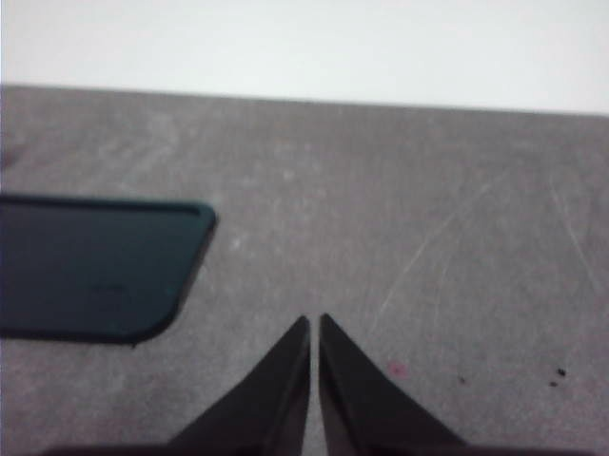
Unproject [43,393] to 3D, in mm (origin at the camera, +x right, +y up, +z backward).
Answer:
(-144, -90, -231)

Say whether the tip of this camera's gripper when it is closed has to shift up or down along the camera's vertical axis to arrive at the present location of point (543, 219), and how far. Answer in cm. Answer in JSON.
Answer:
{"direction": "up", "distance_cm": 3.6}

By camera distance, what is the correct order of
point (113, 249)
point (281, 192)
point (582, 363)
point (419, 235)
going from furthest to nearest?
point (281, 192)
point (419, 235)
point (113, 249)
point (582, 363)

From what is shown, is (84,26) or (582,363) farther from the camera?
(84,26)

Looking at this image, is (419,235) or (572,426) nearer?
(572,426)

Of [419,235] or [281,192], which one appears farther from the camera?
[281,192]

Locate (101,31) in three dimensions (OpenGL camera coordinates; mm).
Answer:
(-313, 290, -639)

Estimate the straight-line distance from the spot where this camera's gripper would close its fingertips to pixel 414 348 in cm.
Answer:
16.2

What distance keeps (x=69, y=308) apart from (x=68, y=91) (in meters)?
0.518

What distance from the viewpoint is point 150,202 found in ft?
1.278

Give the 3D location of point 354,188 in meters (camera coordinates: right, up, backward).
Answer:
(0.043, 0.039, -0.437)

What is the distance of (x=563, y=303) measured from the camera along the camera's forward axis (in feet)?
1.001

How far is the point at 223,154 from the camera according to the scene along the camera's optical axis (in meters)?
0.495

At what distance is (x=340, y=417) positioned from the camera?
0.086 m

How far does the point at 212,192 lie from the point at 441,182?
236 mm

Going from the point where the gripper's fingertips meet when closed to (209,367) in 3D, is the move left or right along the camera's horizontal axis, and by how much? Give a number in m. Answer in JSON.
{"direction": "left", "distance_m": 0.060}

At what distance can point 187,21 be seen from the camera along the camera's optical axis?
626 mm

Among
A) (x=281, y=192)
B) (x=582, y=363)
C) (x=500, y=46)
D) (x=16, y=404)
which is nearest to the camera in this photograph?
(x=16, y=404)

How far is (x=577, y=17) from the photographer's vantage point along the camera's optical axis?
0.597 metres

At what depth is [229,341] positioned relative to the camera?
265mm

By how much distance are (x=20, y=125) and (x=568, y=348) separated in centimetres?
63.1

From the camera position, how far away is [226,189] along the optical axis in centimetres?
42.6

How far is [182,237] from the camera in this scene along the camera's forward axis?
1.146ft

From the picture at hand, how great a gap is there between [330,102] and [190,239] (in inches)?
16.09

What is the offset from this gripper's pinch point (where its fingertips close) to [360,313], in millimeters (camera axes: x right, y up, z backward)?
(31, -29, -167)

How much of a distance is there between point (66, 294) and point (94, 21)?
0.512 metres

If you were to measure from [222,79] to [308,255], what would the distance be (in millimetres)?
435
